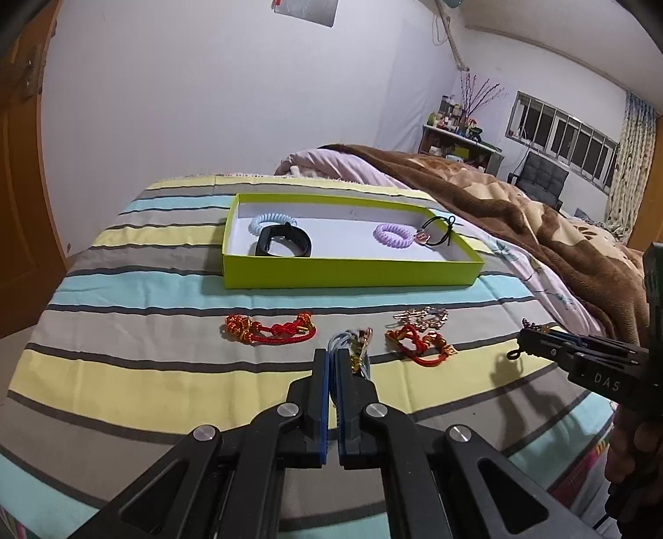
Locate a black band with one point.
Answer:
[284,244]

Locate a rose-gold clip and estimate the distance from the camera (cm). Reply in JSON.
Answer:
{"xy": [421, 319], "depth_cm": 23.3}

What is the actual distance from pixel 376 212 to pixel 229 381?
0.306 metres

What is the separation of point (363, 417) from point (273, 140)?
5.054 feet

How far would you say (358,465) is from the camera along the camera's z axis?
2.47 inches

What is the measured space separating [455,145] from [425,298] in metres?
2.603

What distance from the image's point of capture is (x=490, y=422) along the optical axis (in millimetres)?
148

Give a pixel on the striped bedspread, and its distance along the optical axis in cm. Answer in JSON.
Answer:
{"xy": [161, 374], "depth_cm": 14.3}

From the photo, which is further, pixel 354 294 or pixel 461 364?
pixel 354 294

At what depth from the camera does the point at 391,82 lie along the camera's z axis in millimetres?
1642

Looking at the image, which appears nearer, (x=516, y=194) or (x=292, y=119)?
(x=516, y=194)

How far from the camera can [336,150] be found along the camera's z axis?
80.5 cm

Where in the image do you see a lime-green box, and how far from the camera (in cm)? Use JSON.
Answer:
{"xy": [350, 274], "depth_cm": 24.2}

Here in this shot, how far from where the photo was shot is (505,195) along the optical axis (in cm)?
78.5

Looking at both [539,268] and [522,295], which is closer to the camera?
[522,295]

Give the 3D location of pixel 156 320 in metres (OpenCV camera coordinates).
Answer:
(-0.138, 0.038, 0.178)

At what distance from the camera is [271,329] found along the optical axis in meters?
0.186

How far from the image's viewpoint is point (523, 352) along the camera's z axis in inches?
8.40

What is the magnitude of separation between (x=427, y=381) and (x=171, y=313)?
206 mm

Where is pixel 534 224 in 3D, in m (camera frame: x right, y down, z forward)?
(0.669, -0.162, 0.699)

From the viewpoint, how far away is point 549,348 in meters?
0.150
